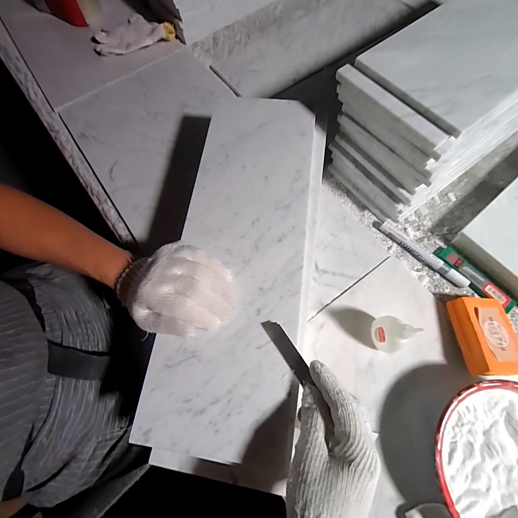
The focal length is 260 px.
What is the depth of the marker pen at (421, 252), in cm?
39.4
